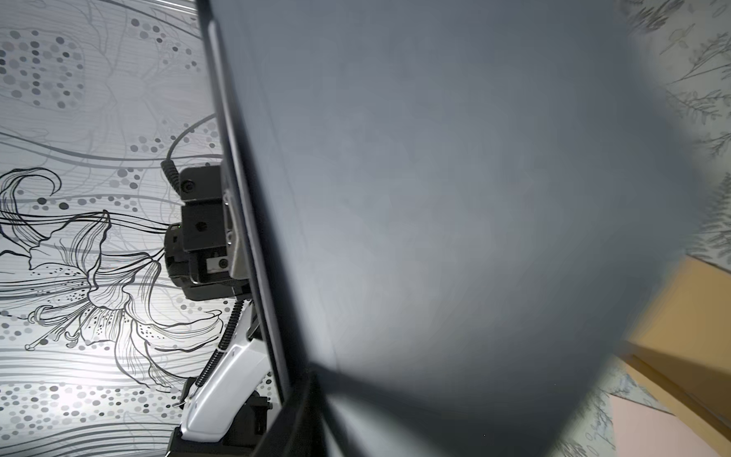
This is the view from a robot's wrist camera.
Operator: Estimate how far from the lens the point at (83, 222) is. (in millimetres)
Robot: 595
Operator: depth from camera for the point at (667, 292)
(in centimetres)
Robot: 24.9
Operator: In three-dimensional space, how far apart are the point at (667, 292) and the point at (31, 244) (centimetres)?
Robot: 103.0
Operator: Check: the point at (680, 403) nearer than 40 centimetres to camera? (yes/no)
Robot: yes
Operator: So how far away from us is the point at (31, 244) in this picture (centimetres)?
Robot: 57.2
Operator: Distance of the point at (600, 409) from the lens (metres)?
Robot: 0.291
